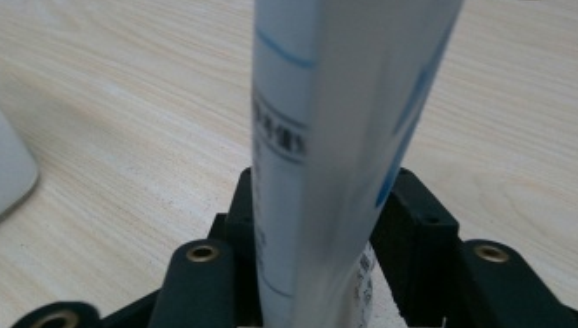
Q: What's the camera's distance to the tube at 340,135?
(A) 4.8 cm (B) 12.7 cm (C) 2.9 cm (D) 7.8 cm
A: A
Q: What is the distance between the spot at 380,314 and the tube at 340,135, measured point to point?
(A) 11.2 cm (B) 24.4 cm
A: A
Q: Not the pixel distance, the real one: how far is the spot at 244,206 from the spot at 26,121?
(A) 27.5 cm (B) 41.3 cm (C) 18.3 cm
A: C
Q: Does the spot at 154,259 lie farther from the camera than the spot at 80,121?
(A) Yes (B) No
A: B
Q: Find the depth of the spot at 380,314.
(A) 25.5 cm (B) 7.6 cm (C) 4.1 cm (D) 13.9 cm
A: D
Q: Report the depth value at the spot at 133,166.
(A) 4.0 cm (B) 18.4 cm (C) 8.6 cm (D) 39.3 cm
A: B
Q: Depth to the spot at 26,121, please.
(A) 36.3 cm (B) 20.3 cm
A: B
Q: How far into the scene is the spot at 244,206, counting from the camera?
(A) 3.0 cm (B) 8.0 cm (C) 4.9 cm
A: B
